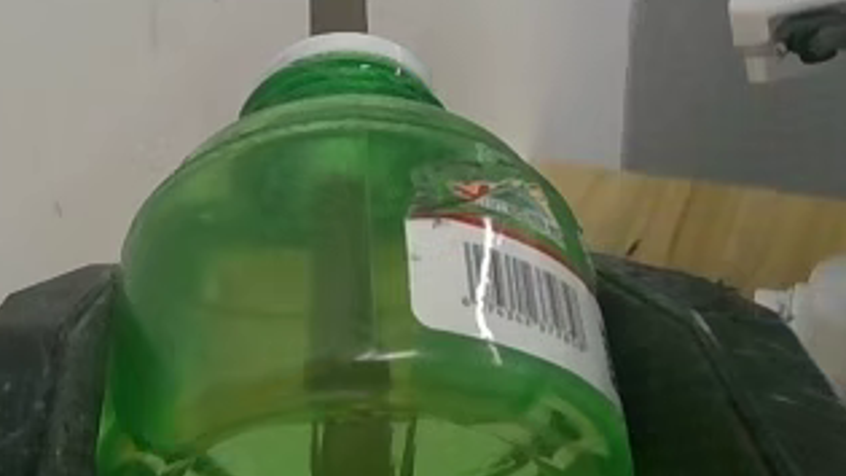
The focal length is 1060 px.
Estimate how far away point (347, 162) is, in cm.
8.7
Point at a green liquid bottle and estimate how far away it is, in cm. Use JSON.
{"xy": [363, 383], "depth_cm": 7.1}
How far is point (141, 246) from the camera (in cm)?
9.3
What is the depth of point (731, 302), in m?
0.081
